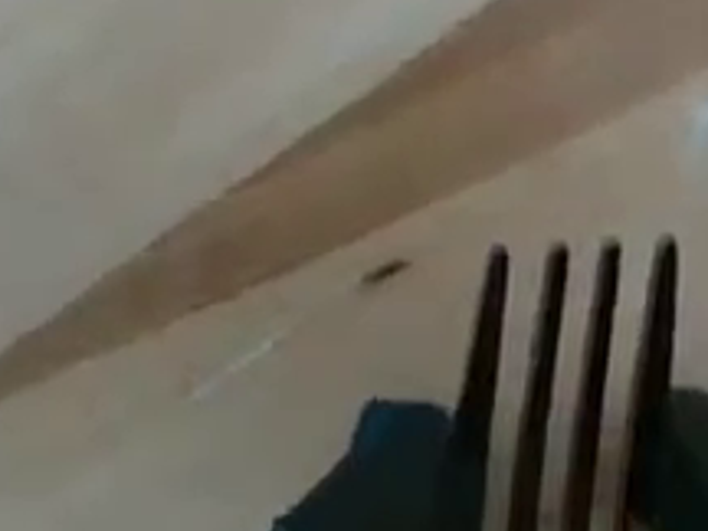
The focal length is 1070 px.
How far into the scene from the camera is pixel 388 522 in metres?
0.075

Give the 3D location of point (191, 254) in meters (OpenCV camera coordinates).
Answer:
(-0.015, -0.001, 0.106)

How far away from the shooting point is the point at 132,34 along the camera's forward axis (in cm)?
10.2

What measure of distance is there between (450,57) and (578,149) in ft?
0.051

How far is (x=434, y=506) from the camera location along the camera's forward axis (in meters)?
0.080

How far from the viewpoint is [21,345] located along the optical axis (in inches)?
4.26

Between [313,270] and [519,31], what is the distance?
0.101 ft

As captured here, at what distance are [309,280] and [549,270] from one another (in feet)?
0.078

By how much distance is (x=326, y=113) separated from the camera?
0.103m

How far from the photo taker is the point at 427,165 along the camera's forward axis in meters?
0.104

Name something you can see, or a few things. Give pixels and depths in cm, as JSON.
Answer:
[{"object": "tines", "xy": [575, 385], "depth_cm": 10.8}]

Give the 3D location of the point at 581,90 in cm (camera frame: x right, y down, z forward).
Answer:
(2.2, -1.7, 10.2)

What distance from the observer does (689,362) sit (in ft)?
0.355

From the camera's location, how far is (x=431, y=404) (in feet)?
0.335
